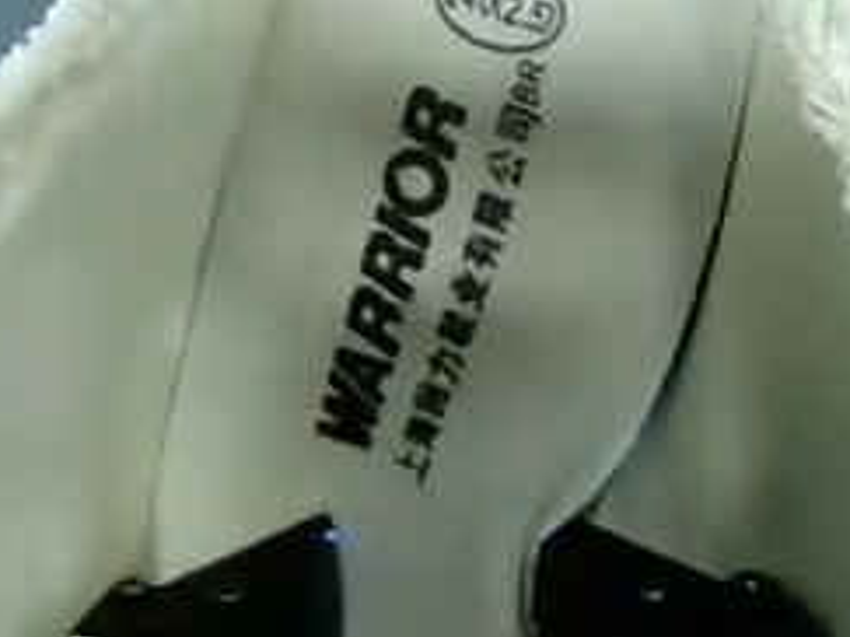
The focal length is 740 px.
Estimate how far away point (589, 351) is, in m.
0.10
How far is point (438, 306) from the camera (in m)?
0.10
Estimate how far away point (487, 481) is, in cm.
9.9
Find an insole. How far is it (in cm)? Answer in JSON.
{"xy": [480, 155], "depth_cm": 9.5}
